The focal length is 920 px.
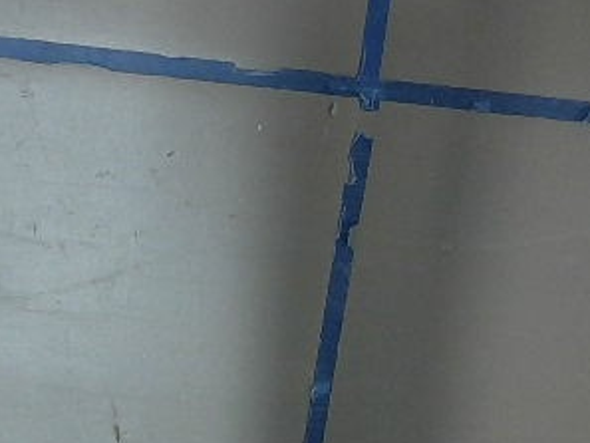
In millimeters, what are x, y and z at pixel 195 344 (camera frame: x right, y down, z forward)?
(-51, 63, 467)

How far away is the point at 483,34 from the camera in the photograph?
0.430 meters

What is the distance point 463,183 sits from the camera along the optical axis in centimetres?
45.1

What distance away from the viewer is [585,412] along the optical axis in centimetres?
49.3

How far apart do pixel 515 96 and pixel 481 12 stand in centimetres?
4.2

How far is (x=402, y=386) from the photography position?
0.482m

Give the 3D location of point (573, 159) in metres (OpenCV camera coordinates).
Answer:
(0.131, -0.029, 0.451)

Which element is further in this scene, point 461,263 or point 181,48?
point 461,263

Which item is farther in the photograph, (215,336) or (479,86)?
(215,336)

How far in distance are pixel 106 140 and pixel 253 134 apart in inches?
2.75

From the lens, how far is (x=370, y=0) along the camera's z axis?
0.422m

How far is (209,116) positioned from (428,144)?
0.342 feet

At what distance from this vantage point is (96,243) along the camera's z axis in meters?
0.447

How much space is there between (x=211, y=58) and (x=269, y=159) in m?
0.055

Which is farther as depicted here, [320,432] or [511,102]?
[320,432]

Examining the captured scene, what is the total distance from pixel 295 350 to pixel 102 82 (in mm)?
166

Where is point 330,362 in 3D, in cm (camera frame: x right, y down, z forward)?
(1.8, 7.2, 47.5)

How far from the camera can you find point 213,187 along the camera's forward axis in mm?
443

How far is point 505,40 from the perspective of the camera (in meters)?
0.432

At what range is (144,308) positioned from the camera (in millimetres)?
459

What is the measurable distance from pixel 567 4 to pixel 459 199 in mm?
101
